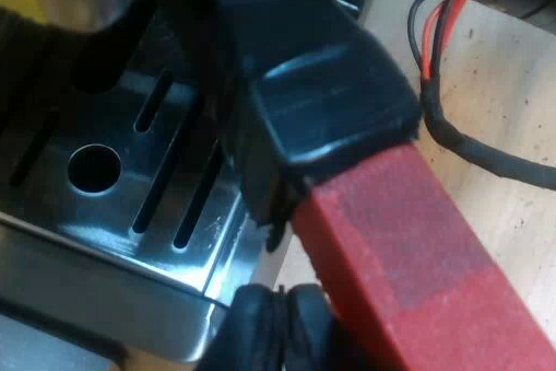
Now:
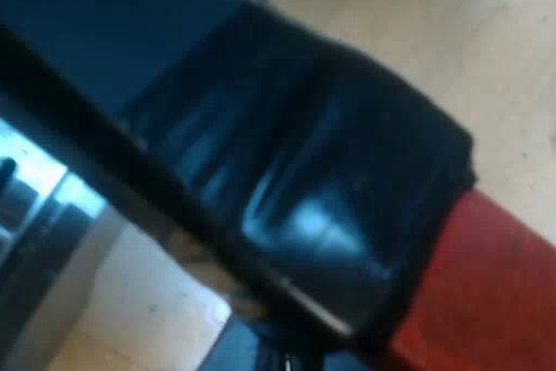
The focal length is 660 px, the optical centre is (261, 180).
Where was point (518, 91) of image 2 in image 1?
out of view
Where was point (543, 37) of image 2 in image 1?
out of view
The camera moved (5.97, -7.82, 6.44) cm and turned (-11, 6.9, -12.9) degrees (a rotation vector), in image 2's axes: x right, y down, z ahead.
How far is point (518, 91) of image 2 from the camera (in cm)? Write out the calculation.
In image 1: out of view, so can't triangulate
Depth by eye ≈ 30.8 cm
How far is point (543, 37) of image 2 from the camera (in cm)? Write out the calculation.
In image 1: out of view, so can't triangulate
Depth by eye ≈ 31.7 cm
